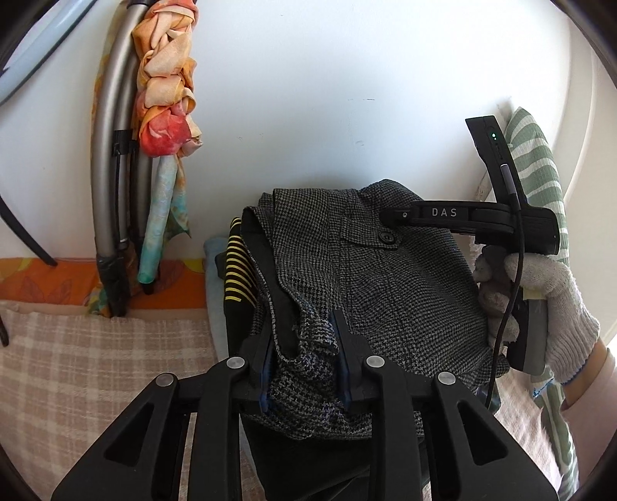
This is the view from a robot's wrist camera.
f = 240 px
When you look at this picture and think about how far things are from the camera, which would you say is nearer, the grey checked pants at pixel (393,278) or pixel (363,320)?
pixel (363,320)
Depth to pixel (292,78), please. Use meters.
0.180
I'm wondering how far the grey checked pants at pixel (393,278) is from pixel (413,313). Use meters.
0.036
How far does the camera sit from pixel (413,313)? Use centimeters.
13.8
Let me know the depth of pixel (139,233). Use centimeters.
17.3
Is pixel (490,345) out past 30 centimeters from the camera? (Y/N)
N
